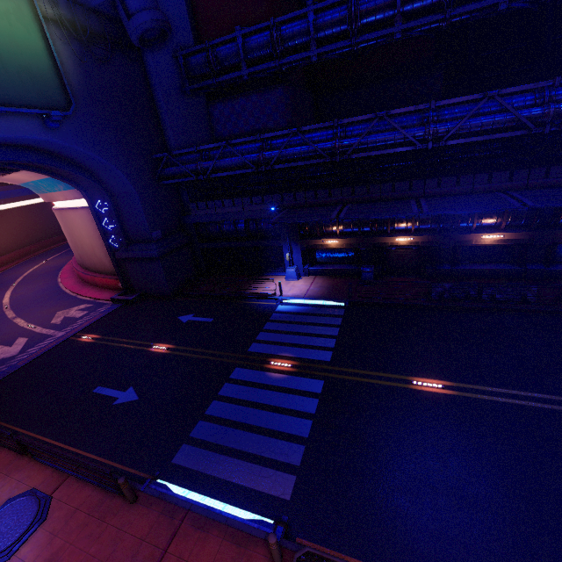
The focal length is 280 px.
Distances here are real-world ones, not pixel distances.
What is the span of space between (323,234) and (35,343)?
72.5 feet

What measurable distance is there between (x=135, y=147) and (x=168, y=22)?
778 centimetres

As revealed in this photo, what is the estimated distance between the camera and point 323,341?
1528 cm

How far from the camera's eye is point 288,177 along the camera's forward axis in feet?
65.7

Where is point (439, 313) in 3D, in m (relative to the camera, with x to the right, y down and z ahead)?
(9.04, 1.88, 16.03)

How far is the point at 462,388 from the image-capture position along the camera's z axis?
1126 cm

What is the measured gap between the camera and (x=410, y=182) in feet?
58.1

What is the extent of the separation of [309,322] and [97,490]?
39.1ft

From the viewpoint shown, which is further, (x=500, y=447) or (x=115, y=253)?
(x=115, y=253)

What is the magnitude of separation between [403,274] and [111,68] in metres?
24.4

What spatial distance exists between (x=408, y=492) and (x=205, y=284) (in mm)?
18526

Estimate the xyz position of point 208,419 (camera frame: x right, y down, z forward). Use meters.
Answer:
(-3.01, 5.74, 11.66)

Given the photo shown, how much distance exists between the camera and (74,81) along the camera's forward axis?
1638 centimetres

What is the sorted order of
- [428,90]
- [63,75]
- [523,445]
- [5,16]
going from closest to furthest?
[523,445] < [5,16] < [63,75] < [428,90]

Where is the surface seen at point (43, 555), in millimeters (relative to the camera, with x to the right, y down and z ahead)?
(-6729, 7774, 7961)

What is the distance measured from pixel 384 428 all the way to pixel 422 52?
29.1 m

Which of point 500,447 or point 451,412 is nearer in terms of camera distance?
point 500,447

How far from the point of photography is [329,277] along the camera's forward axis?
22.1 meters

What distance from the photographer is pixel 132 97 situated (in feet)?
65.6

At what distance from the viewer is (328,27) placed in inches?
690

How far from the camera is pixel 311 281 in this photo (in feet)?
72.1

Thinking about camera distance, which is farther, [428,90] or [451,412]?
[428,90]

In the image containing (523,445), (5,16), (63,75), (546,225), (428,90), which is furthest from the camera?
(428,90)
